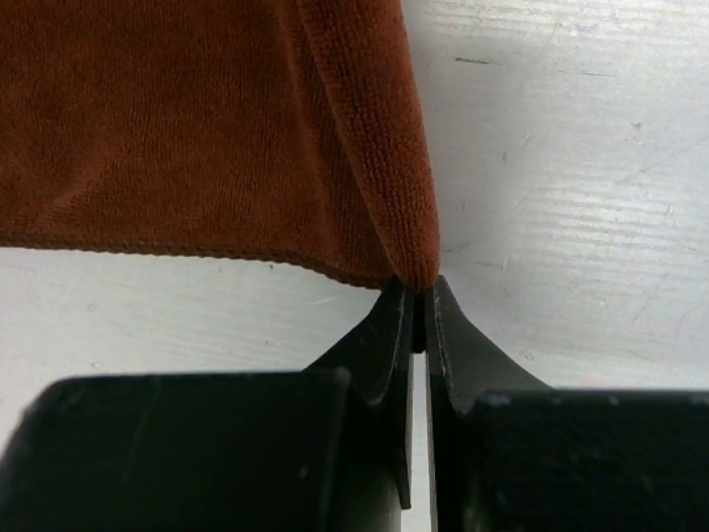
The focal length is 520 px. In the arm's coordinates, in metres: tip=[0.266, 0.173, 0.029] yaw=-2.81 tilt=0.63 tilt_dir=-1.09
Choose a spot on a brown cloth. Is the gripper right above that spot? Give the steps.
Brown cloth: pixel (206, 96)
Where the gripper would land: (427, 263)
Error right in the picture ~ -0.067 m
Error up in the picture ~ 0.054 m
Picture right, in the arm's axes = (cos(yaw), sin(yaw)) = (cos(-2.81), sin(-2.81)) = (-0.946, -0.326)
Picture up, in the arm's axes = (-sin(yaw), cos(yaw)) = (0.326, -0.946)
Move = error right * picture right + error up * picture up = -0.067 * (-0.946, -0.326) + 0.054 * (0.326, -0.946) = (0.081, -0.029) m
Goal = tip + move = (0.266, 0.173) + (0.081, -0.029) = (0.347, 0.144) m
Length of the move = sqrt(0.081**2 + (-0.029)**2) = 0.086 m
Lined up (within 0.02 m)? 0.086 >= 0.02, so no
